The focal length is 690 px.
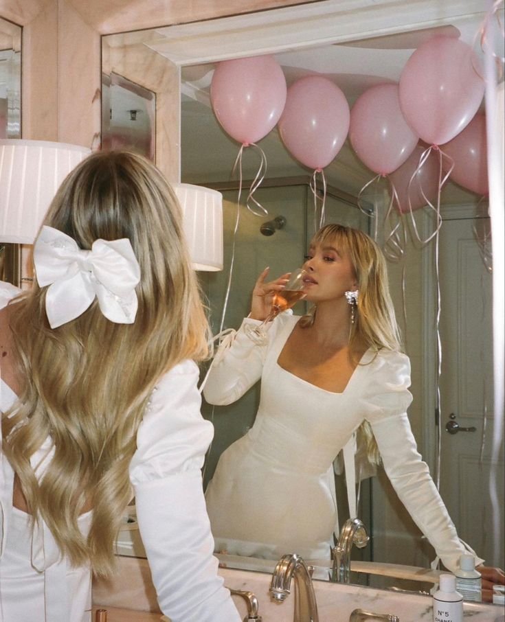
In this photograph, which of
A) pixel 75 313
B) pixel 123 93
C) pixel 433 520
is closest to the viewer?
pixel 75 313

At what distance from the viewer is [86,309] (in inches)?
40.1

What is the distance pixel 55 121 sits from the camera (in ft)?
5.77

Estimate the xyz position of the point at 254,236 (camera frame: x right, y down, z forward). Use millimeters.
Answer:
(5, -163, 1507)

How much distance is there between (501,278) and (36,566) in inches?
35.5

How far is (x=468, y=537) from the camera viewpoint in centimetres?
131

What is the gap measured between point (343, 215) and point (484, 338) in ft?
1.21

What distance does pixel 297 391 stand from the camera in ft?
4.75

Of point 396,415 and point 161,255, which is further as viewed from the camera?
point 396,415

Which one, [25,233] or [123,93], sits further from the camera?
[123,93]

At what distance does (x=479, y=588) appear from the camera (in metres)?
1.30

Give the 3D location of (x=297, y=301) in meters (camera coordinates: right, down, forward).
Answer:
(0.10, -0.02, 1.46)

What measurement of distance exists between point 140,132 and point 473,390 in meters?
0.98

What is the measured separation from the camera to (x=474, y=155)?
1310 millimetres

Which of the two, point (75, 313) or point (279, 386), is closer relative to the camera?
point (75, 313)

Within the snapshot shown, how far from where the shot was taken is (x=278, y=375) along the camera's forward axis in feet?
4.83

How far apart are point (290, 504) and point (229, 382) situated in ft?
0.96

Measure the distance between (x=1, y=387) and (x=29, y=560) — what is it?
0.30m

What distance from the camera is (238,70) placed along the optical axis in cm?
152

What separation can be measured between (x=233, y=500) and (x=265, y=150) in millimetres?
764

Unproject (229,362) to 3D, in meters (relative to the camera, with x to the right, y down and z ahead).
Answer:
(-0.05, 0.12, 1.54)

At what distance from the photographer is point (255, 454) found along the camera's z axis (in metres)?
1.48

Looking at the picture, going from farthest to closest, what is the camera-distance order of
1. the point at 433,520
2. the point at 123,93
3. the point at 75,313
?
1. the point at 123,93
2. the point at 433,520
3. the point at 75,313
